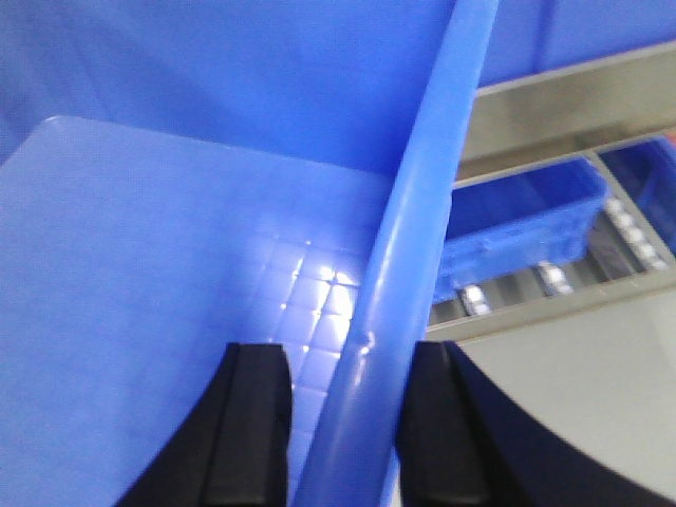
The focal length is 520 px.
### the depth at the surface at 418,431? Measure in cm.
8.7 cm

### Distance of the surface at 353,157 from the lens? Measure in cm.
30.8 cm

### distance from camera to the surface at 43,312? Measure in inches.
12.0 in

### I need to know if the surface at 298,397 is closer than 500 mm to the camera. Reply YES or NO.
YES

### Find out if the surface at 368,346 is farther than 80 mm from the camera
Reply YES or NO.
YES

